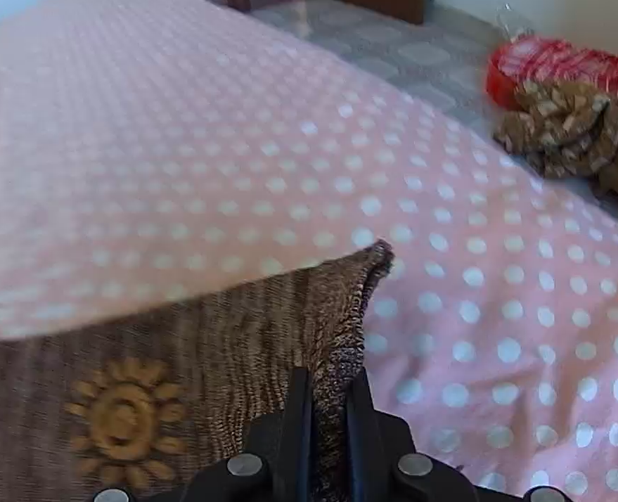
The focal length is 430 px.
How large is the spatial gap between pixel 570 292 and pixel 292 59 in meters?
0.30

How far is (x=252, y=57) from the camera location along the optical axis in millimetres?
378

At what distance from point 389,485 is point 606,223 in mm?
236

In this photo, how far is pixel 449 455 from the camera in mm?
143

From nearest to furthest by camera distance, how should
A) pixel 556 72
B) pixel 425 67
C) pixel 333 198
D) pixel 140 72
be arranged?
pixel 333 198 → pixel 140 72 → pixel 556 72 → pixel 425 67

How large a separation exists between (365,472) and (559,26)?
1839mm

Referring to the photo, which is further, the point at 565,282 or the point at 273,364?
the point at 565,282

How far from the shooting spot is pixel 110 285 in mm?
212

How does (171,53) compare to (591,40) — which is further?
(591,40)

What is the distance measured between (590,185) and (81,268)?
127.1 centimetres

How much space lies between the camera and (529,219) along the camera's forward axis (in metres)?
0.22

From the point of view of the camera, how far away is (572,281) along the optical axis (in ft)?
0.62

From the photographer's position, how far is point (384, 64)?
63.20 inches

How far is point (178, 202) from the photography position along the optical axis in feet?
0.81

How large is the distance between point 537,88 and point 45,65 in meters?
1.26

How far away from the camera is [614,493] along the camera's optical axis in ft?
0.39

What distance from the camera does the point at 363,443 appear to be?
0.258ft

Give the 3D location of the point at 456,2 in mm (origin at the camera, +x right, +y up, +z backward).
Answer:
(675, 1167, -1698)

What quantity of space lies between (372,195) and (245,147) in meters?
0.10

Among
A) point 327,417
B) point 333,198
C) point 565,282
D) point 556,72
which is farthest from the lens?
point 556,72

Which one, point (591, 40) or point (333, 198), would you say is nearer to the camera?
point (333, 198)

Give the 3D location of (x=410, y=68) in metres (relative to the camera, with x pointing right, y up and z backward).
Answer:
(0.395, 0.720, -1.567)

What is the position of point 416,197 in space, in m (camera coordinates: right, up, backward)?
(0.060, 0.030, -0.236)
